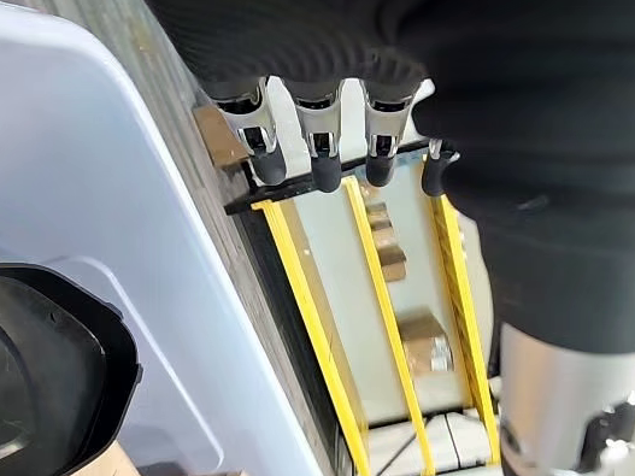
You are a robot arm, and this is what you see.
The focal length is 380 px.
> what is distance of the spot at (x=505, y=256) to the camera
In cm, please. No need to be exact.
6
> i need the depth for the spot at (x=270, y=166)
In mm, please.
178
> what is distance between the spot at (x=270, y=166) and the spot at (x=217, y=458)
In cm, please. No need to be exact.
31
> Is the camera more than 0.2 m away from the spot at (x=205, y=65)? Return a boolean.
false
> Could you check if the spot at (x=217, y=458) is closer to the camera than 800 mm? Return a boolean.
true
